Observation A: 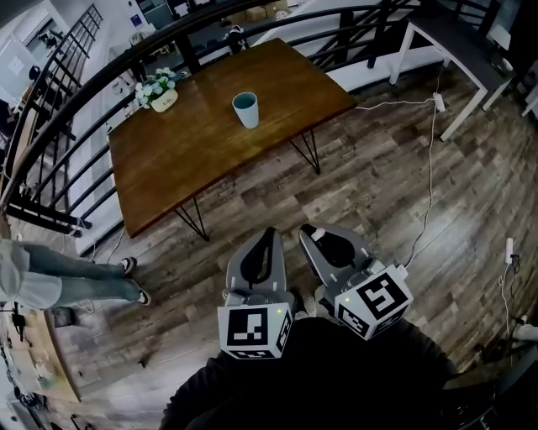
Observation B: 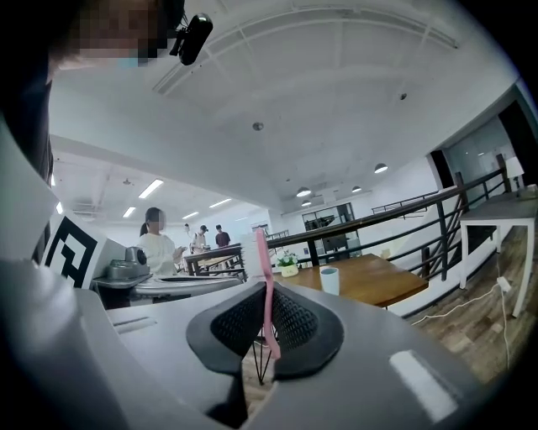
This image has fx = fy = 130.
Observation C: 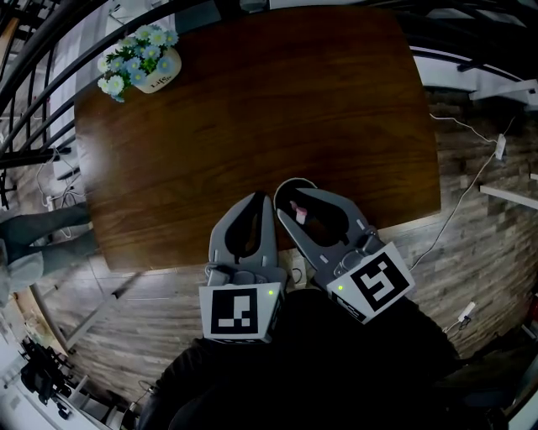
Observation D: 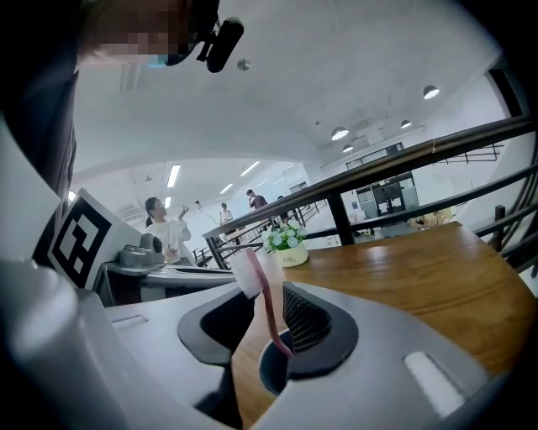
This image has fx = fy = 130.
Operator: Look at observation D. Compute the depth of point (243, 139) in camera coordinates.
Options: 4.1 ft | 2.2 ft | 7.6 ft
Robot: 7.6 ft
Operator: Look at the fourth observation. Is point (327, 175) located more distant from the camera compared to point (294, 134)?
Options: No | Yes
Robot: Yes
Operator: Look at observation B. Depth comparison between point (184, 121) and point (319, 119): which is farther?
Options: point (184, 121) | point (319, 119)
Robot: point (319, 119)
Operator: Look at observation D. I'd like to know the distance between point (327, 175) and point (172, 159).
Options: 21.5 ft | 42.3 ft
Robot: 21.5 ft
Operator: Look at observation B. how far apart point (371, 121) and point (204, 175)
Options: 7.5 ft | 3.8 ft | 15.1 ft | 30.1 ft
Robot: 15.1 ft
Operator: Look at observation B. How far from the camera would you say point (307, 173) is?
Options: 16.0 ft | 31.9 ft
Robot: 16.0 ft
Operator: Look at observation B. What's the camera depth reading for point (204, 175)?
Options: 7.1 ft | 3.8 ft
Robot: 7.1 ft
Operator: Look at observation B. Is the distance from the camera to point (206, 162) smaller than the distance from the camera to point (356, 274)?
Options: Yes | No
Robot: No
